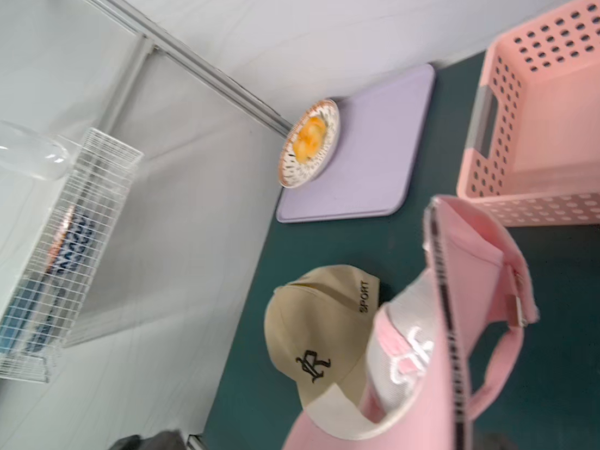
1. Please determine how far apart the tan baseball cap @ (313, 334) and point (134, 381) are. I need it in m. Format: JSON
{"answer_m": 0.465}
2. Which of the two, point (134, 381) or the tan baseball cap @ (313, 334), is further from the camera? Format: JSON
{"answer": "point (134, 381)"}
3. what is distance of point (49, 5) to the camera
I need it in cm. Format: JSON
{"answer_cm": 70.1}
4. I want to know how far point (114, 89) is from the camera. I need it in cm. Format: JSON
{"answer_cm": 74.1}
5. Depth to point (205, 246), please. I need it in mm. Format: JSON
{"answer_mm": 840}
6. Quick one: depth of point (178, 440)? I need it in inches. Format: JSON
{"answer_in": 3.7}
